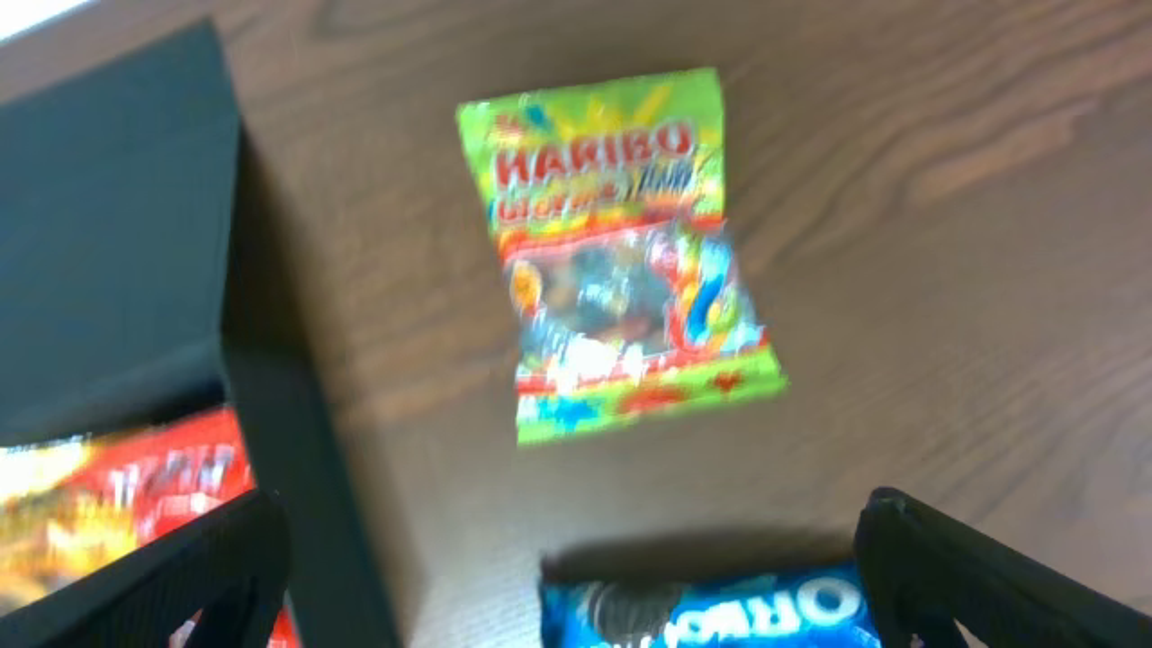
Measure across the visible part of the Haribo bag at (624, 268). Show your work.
Actual span ≈ 18.0 cm
Opposite edges: (590, 85), (652, 410)
Span in the image = √((652 - 590)² + (410 - 85)²) = 331 px
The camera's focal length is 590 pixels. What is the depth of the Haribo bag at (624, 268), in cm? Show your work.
Distance from the camera = focal length · actual span / span in the image = 590 · 18.0 / 331 = 32.1 cm
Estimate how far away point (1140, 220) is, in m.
0.308
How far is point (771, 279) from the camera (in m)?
0.323
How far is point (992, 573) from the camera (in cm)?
6.7
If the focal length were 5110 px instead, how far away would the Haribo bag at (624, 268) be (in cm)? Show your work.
Distance from the camera = focal length · actual span / span in the image = 5110 · 18.0 / 331 = 277.9 cm
